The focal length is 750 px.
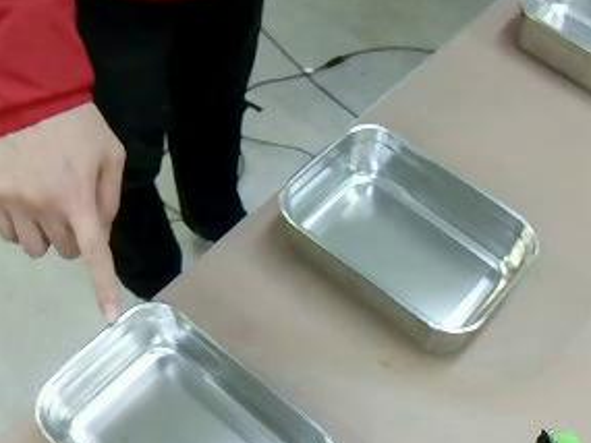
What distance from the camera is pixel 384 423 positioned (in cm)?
52.9

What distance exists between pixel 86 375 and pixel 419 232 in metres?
0.294

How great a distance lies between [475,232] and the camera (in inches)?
23.77

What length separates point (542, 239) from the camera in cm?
63.0

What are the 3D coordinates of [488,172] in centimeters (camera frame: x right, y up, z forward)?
(17.5, 4.5, 67.0)

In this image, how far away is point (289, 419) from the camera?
0.485m

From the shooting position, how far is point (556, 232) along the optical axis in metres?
0.634

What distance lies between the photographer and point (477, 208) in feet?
1.941

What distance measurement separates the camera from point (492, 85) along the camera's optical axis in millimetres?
736

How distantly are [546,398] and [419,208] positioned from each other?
18.9 centimetres

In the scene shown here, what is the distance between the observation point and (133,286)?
147.2cm

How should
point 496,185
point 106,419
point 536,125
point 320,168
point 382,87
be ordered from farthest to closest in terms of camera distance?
point 382,87
point 536,125
point 496,185
point 320,168
point 106,419

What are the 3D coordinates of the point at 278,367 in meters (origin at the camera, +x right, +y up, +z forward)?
(-0.012, -0.108, 0.552)

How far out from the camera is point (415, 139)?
688mm

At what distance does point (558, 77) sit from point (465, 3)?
156.8cm

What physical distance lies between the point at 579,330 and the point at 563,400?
66 millimetres

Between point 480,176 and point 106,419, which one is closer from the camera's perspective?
point 106,419

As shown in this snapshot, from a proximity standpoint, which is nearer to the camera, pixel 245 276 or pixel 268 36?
pixel 245 276

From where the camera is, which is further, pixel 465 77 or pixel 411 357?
pixel 465 77

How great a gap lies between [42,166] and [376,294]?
25.6 cm

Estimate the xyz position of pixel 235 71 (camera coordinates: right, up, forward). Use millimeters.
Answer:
(-97, 246, 1213)

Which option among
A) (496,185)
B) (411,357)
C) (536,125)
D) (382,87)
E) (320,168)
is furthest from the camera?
(382,87)

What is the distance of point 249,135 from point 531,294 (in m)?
1.339
